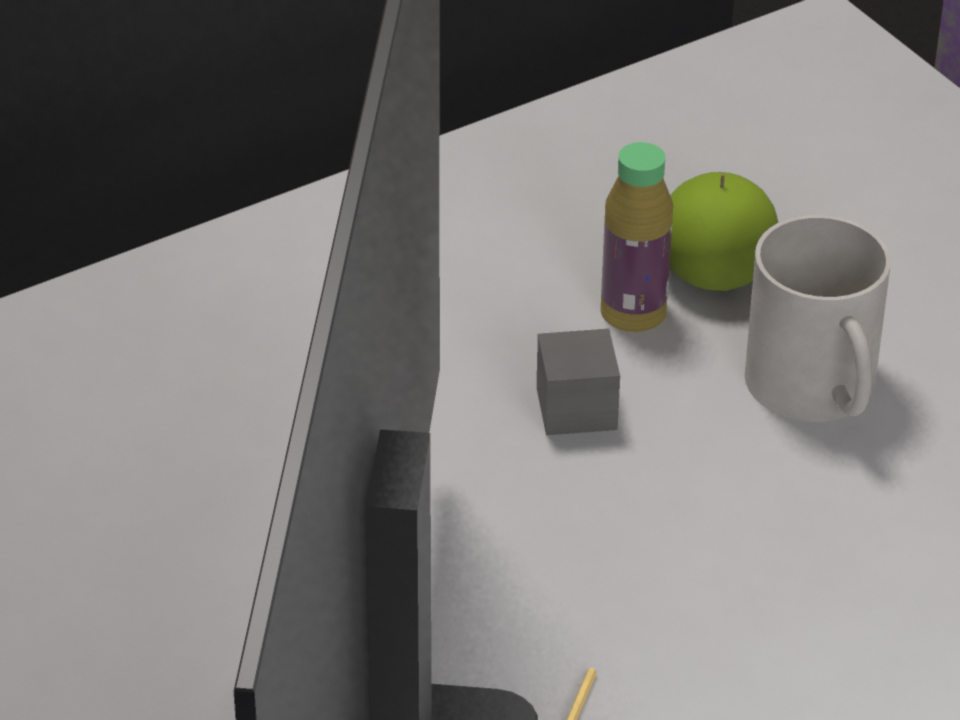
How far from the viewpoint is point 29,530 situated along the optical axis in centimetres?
177.8

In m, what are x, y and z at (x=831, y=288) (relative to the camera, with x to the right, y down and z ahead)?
(0.228, -0.046, 1.888)

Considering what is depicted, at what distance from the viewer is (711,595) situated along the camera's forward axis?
174.1 cm

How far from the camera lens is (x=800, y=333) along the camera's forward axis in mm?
1812

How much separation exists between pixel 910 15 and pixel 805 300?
1.966 meters

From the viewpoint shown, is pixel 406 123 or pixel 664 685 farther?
pixel 664 685

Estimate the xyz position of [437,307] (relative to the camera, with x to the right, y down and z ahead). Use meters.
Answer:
(-0.025, -0.031, 1.731)

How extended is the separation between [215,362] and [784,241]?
14.84 inches

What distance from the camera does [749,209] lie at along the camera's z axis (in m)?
1.912

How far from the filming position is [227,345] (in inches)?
75.19

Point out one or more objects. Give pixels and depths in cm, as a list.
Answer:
- mug (816,334): 181.0 cm

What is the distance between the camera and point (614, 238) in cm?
188.0

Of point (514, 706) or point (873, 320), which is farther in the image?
point (873, 320)

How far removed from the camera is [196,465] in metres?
1.823

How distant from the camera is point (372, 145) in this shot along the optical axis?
4.353 ft

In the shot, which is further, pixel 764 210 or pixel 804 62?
pixel 804 62

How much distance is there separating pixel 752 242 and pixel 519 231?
0.583ft

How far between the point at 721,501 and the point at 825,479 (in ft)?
0.227
